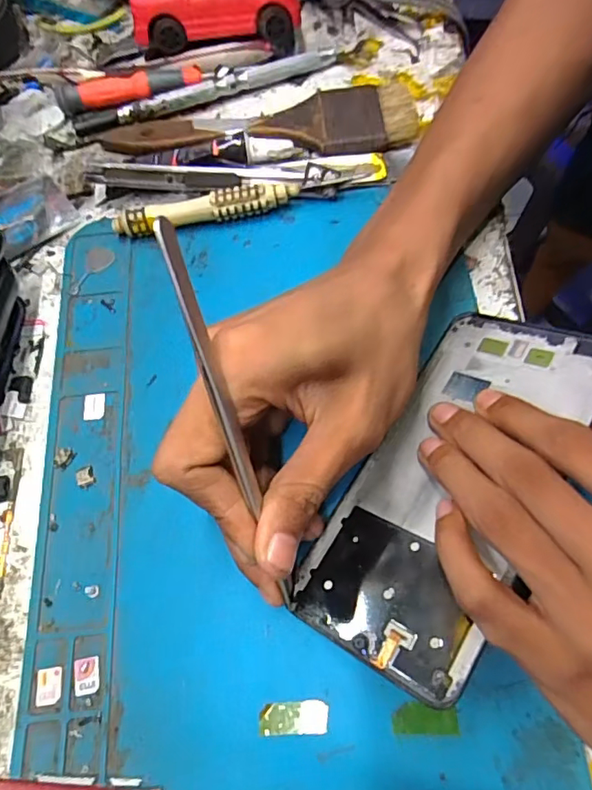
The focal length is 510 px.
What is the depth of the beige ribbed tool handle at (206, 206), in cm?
25.7
